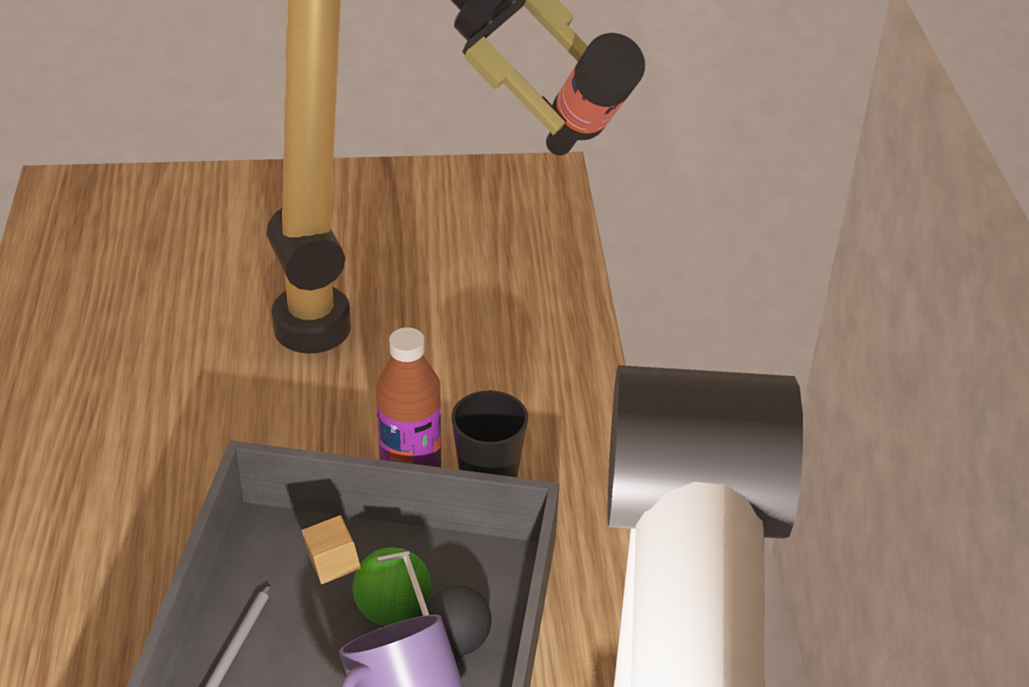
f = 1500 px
What's the distance from my viewpoint to the cube at <331, 549> in meters? Format: JSON
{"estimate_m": 1.24}
Is it more than 2 m from the camera to the hex key at <412, 574>? Format: JSON
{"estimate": false}
How distant is the cup at <489, 425> from the cube at <331, 549> in meters? Format: JSON
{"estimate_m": 0.22}
Work out how far the cup at <489, 425> is from the camera's viewpoint. I need it in meters. Format: JSON
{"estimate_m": 1.39}
What is the depth value of the spot at pixel <512, 614> in meters? Format: JSON
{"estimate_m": 1.30}
Tell me how far it is between the spot at pixel <236, 600> and the hex key at <412, 574>. I need it in meters. Format: JSON
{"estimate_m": 0.17}
Work out whether the spot at pixel <835, 611> or the spot at pixel <123, 582> is the more distant one. Format: JSON
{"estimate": "spot at pixel <835, 611>"}
Quick one: the spot at pixel <550, 117> or the spot at pixel <236, 600>, which is farther out from the camera? Format: JSON
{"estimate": "spot at pixel <550, 117>"}
